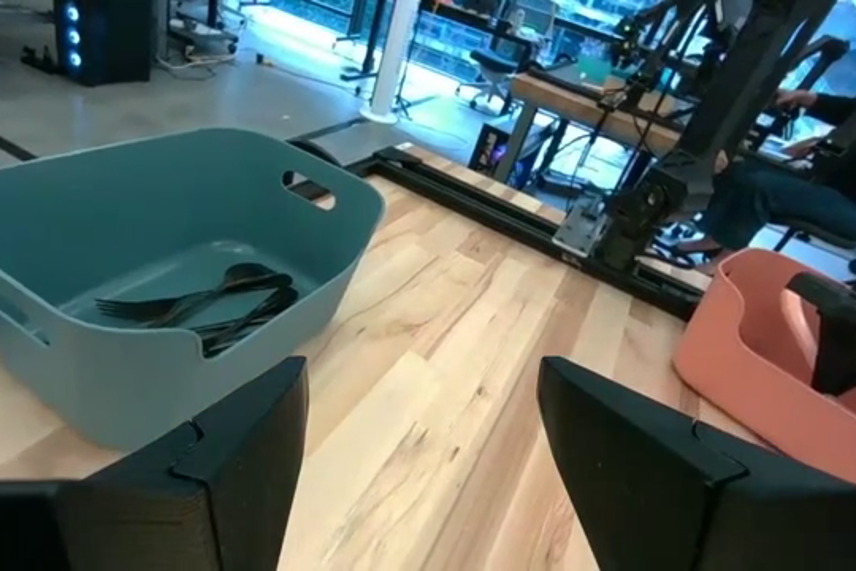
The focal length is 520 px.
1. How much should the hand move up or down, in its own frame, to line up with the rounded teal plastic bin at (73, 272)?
It's 6.2 cm down.
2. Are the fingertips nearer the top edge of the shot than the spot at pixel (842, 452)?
Yes.
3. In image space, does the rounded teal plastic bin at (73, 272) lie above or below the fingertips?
The rounded teal plastic bin at (73, 272) appears above the fingertips in the photo.
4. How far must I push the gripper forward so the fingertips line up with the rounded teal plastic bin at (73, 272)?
Approx. 26.7 cm.
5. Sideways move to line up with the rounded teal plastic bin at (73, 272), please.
23.9 cm to the left or so.
